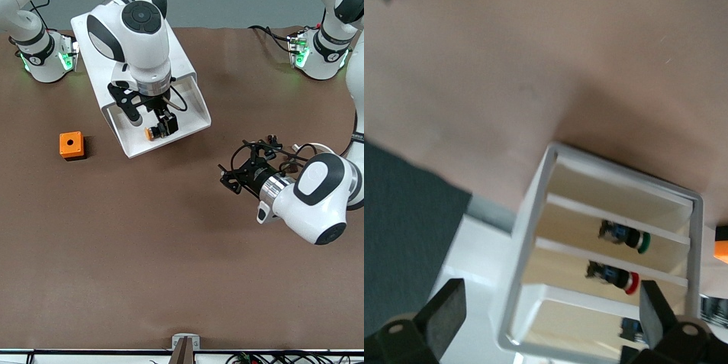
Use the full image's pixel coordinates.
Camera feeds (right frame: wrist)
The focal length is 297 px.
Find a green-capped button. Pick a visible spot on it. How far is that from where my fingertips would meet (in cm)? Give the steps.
Where the fingertips would meet: pixel (552, 295), depth ≈ 16.4 cm
Green-capped button: pixel (626, 236), depth ≈ 46.4 cm
Forward = object depth − fingertip depth = 46.4 − 16.4 = 30.0 cm
Right of the fingertips ≈ 9.7 cm
Down from the fingertips ≈ 1.9 cm
Straight-line distance = √(forward² + right² + down²) = √(30.0² + 9.7² + 1.9²) = 31.6 cm
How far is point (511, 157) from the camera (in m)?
0.567
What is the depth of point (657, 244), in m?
0.484
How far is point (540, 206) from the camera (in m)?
0.419
